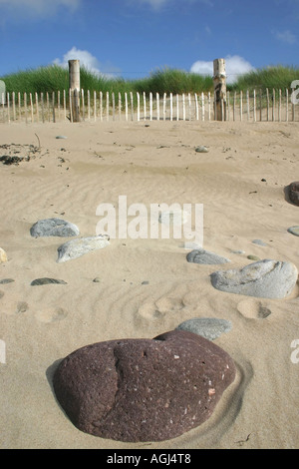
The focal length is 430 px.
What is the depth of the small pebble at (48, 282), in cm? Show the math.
Opposite edges: (30, 284), (66, 282)
Physical size ≈ 31.8 cm
Apparent size = √((66 − 30)² + (284 − 282)²) = 36 px
Distance = focal length × physical size ÷ apparent size = 430 × 31.8 ÷ 36 = 379.8 cm
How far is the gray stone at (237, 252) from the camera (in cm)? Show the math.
Opposite edges: (230, 251), (244, 252)
Physical size ≈ 15.4 cm
Apparent size = √((244 − 230)² + (252 − 251)²) = 14 px
Distance = focal length × physical size ÷ apparent size = 430 × 15.4 ÷ 14 = 473.0 cm
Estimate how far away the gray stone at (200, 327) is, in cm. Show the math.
Opposite edges: (180, 323), (227, 331)
Physical size ≈ 32.9 cm
Apparent size = √((227 − 180)² + (331 − 323)²) = 48 px
Distance = focal length × physical size ÷ apparent size = 430 × 32.9 ÷ 48 = 294.7 cm
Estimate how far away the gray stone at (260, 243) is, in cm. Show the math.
Opposite edges: (252, 240), (267, 244)
Physical size ≈ 17.2 cm
Apparent size = √((267 − 252)² + (244 − 240)²) = 16 px
Distance = focal length × physical size ÷ apparent size = 430 × 17.2 ÷ 16 = 462.2 cm
